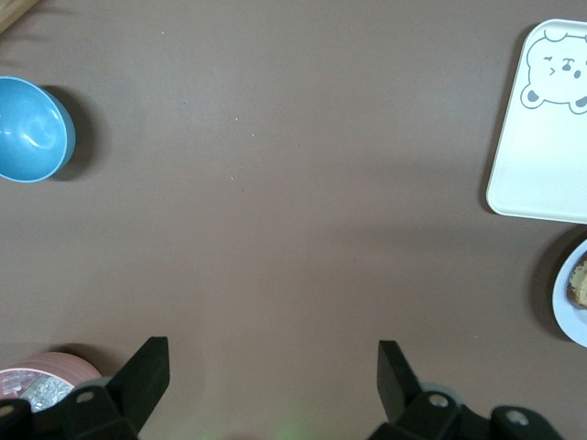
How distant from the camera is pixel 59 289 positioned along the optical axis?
57.9cm

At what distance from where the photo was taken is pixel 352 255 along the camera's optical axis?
1.839 feet

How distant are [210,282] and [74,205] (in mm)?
239

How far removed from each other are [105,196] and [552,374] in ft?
2.625

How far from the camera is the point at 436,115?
0.506m

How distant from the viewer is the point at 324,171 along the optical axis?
0.528 metres

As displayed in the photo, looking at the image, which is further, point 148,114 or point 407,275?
point 407,275

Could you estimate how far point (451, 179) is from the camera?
0.528m

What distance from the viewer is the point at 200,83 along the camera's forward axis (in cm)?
49.8

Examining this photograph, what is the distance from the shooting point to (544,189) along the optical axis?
53.0 centimetres

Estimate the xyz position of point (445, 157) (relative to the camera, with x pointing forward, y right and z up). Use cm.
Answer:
(52.1, 21.9, 9.8)

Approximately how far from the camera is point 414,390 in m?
0.114

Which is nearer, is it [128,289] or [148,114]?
[148,114]

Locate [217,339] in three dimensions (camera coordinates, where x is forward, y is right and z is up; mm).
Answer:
(600, -133, -196)

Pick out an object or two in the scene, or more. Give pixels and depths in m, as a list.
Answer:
- plate [561, 301]: 0.545 m
- pink bowl [47, 371]: 0.517 m

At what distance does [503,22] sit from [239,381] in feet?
2.240

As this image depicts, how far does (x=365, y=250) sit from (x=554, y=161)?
305mm

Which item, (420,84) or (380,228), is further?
(380,228)
